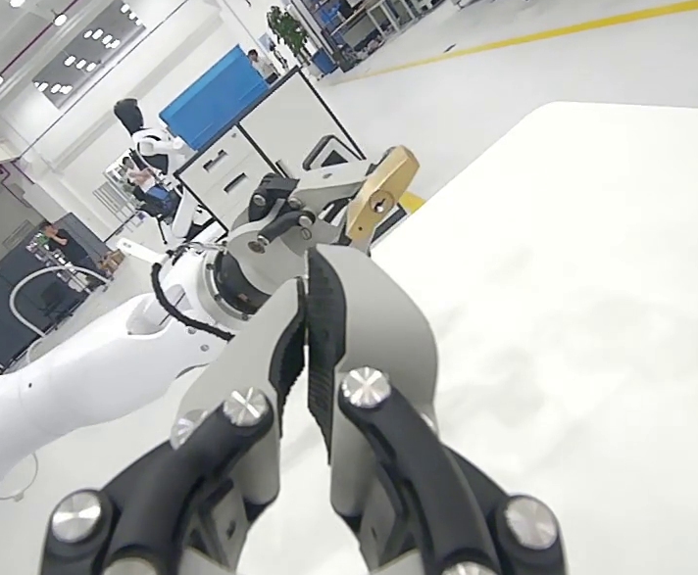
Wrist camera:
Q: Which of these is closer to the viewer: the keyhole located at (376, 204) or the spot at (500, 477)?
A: the keyhole located at (376, 204)
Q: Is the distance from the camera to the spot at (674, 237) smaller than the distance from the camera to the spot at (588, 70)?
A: yes
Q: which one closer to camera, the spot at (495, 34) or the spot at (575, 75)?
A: the spot at (575, 75)
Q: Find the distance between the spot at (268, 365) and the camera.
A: 10 centimetres
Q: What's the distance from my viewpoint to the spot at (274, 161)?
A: 204 centimetres
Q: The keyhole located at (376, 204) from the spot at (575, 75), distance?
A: 254 centimetres
